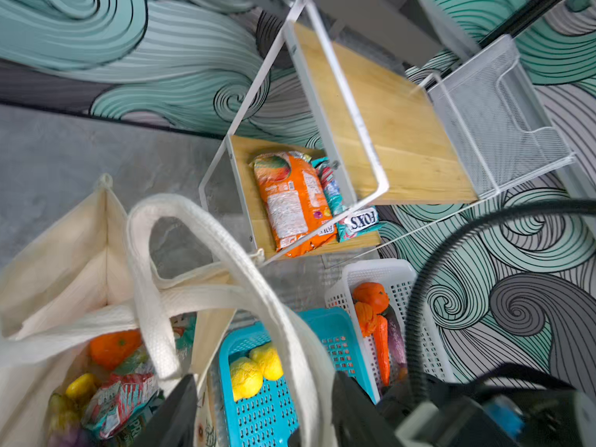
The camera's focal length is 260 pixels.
quick q: the spot at (x=186, y=82) farther from cam than the spot at (x=259, y=171)?
Options: Yes | No
Answer: Yes
From the camera's viewpoint, is the spot at (x=499, y=28) closer in than the spot at (x=306, y=193)?
Options: Yes | No
Answer: No
Does the spot at (x=194, y=63) lie beyond 20 cm of the camera?
Options: Yes | No
Answer: Yes
If I drew a straight line from the spot at (x=499, y=28) to the spot at (x=259, y=171), how long would it be?
Options: 42.2 cm | 64.5 cm | 150.8 cm | 98.6 cm
Answer: 64.5 cm
The spot at (x=527, y=20): less than 30 cm from camera?
Options: Yes | No
Answer: No
Depth estimate for the spot at (x=565, y=157), please.
Options: 84.7 cm | 36.2 cm | 55.4 cm
Answer: 55.4 cm
I'm wondering how far the spot at (x=527, y=20) is from the spot at (x=186, y=82).
Options: 70.9 cm | 106.7 cm
Answer: 70.9 cm
